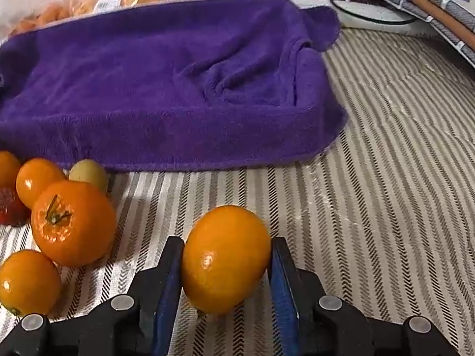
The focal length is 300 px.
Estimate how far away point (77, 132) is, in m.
0.163
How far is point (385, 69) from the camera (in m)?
0.243
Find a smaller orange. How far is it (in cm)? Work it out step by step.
Position in the image: (226, 257)
Edge pixels: (187, 238), (259, 280)
Apparent size = sqrt((259 - 187)^2 + (280 - 238)^2) = 83 px
True size ≈ 3.0 cm
Depth = focal length * true size / apparent size = 300 * 3.0 / 83 = 10.8 cm
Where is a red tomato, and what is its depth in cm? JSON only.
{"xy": [7, 205], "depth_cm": 14.6}
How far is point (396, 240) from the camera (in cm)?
13.2
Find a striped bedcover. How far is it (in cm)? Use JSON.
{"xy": [442, 203], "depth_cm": 14.2}
